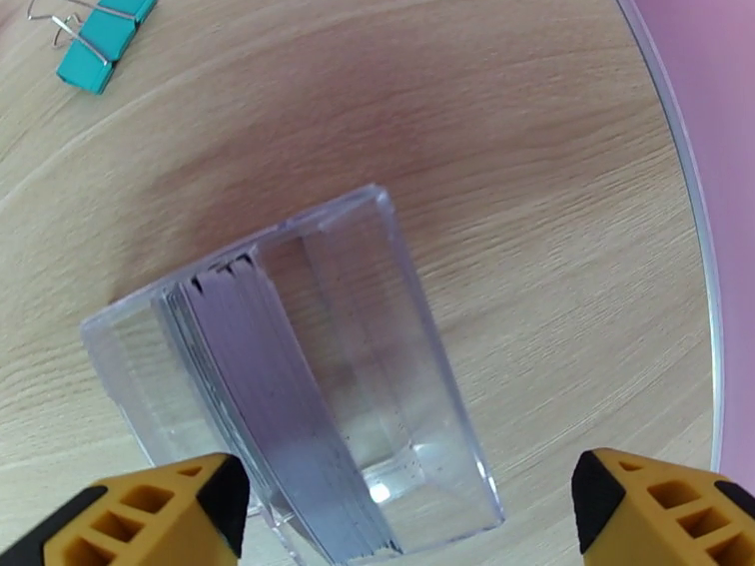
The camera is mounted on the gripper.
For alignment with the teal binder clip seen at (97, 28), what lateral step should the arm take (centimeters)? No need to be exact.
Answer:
13 centimetres left or so.
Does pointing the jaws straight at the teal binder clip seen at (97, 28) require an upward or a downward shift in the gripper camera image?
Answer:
Shift up.
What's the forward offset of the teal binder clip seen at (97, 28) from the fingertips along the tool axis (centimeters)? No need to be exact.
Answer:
Still 9 centimetres.
